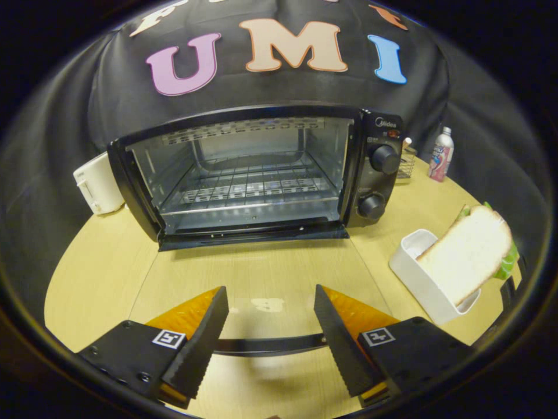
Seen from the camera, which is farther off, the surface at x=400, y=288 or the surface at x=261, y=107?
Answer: The surface at x=400, y=288
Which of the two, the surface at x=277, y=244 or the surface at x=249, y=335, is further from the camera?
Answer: The surface at x=277, y=244
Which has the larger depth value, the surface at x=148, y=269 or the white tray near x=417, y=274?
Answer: The surface at x=148, y=269
